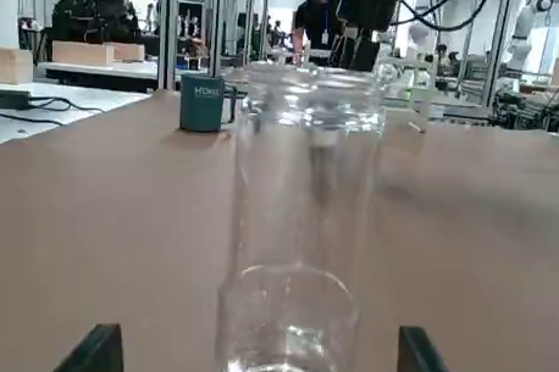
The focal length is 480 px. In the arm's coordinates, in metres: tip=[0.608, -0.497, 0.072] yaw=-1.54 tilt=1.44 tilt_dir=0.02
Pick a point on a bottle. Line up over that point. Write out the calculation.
Bottle: at (289, 282)
Spot straight below the gripper: below the image
Gap right in the image ~ 0.007 m
Gap up in the image ~ 0.016 m
Image right, in the arm's axes = (cos(yaw), sin(yaw)) = (cos(-1.54), sin(-1.54)) = (0.031, -1.000)
Image up, in the arm's axes = (-sin(yaw), cos(yaw)) = (1.000, 0.031)
Move = gap right * image right + gap up * image up = 0.007 * (0.031, -1.000) + 0.016 * (1.000, 0.031) = (0.016, -0.007) m
Goal = tip + move = (0.608, -0.497) + (0.016, -0.007) = (0.624, -0.504) m
Length of the move = sqrt(0.016**2 + (-0.007)**2) = 0.017 m
Lined up before moving (within 0.02 m)? 0.017 < 0.02, so yes
